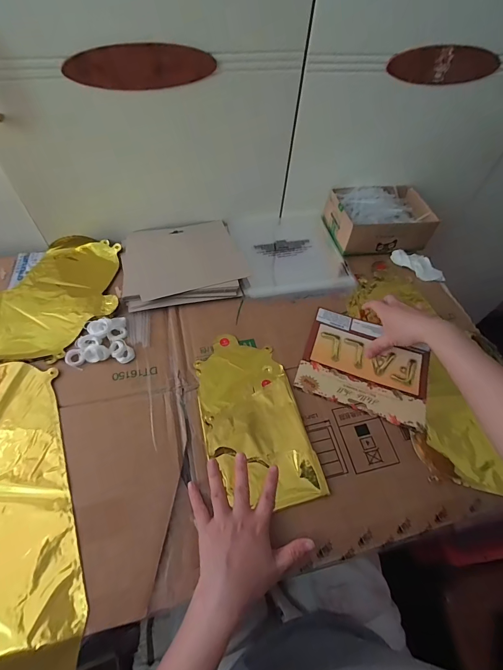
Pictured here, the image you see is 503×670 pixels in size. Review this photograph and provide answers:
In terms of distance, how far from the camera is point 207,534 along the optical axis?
0.367 m

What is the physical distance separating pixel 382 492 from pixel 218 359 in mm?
287

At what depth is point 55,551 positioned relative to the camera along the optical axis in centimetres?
36.0

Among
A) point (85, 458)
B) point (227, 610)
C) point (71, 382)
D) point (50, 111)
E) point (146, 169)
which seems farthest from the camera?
point (146, 169)

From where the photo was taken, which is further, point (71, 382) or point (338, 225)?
point (338, 225)

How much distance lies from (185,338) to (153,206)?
314 mm

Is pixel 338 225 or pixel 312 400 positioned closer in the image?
pixel 312 400

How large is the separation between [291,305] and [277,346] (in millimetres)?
95

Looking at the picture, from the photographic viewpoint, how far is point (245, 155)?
647 mm

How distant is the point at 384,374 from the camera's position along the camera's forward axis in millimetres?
514

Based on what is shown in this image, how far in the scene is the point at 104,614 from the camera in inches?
13.40

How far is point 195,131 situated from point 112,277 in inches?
12.53

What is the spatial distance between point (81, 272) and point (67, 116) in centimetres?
25.3

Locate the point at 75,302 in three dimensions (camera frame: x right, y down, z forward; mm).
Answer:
(-292, -55, 542)

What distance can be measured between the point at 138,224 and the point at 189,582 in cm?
60.3

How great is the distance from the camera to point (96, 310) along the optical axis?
1.750 ft

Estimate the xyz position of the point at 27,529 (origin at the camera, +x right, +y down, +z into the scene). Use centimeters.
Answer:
(-25.3, 22.0, 36.9)

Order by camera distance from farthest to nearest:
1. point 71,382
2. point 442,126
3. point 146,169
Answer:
point 442,126 → point 146,169 → point 71,382

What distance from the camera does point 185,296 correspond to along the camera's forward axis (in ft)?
1.836

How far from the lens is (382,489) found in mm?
425

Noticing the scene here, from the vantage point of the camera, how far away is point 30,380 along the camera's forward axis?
1.513 feet

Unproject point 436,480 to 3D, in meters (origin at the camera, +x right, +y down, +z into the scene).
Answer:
(0.248, 0.195, 0.439)
